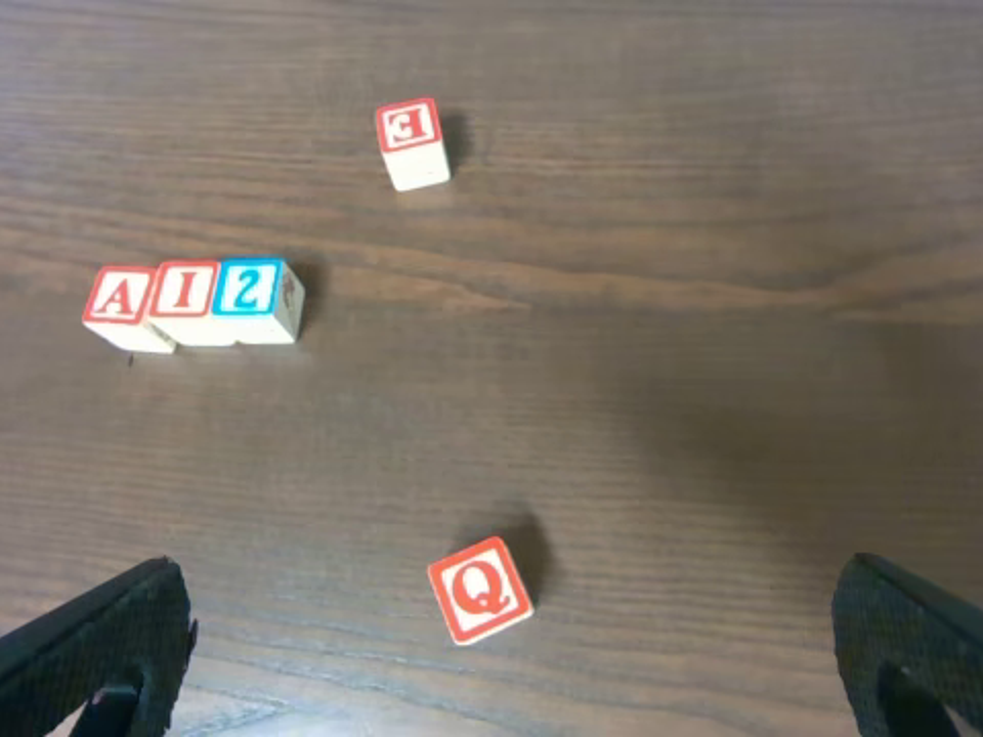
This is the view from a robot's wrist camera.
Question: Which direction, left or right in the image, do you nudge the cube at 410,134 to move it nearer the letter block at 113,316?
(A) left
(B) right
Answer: A

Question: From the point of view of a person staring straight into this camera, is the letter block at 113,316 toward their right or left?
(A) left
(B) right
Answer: B

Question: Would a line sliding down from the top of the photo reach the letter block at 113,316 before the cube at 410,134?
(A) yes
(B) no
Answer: B

